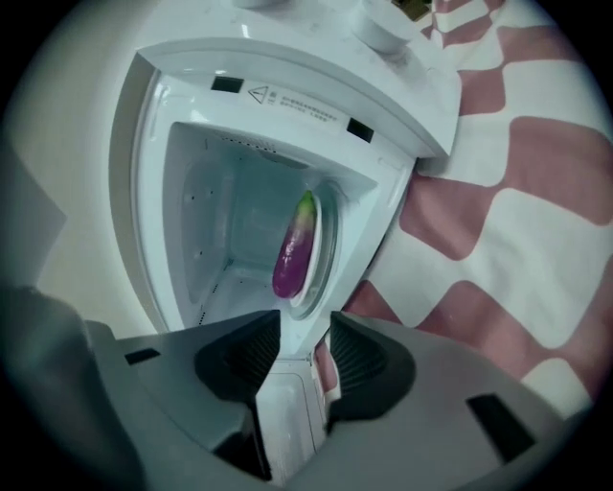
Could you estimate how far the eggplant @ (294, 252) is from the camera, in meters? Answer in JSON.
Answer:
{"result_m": 0.200}
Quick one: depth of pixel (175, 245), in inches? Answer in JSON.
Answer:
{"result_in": 4.8}
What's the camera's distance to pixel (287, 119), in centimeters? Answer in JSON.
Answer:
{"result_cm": 8.3}
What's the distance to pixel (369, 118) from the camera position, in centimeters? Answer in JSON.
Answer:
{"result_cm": 8.3}
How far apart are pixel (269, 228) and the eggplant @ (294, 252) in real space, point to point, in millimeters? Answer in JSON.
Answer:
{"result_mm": 210}
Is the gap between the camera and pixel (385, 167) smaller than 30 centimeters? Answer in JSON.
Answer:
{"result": true}
